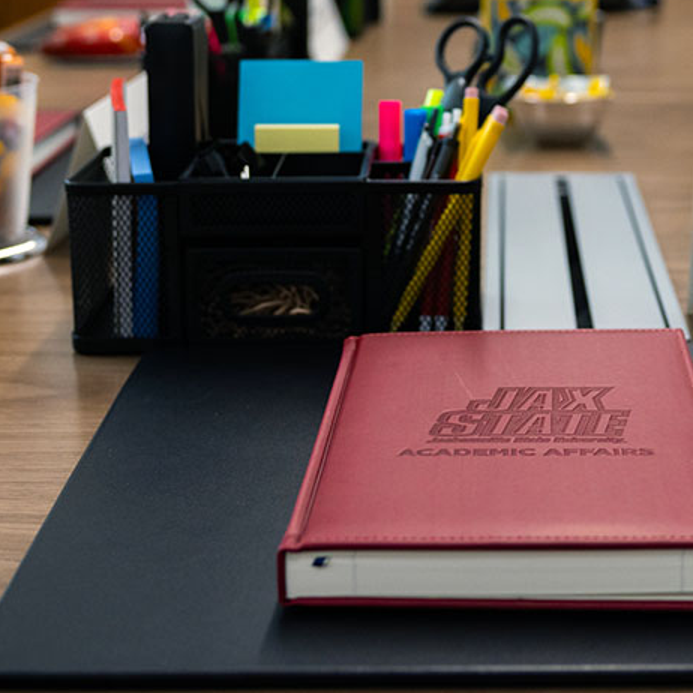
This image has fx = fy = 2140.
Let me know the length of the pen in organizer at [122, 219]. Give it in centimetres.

Roughly 14.1 centimetres at its longest.

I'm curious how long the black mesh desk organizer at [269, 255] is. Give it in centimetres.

That's around 22.2 centimetres.

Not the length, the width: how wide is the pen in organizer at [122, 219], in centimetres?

1.2 centimetres wide.

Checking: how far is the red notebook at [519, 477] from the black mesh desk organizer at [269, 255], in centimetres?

Looks like 27.9 centimetres.

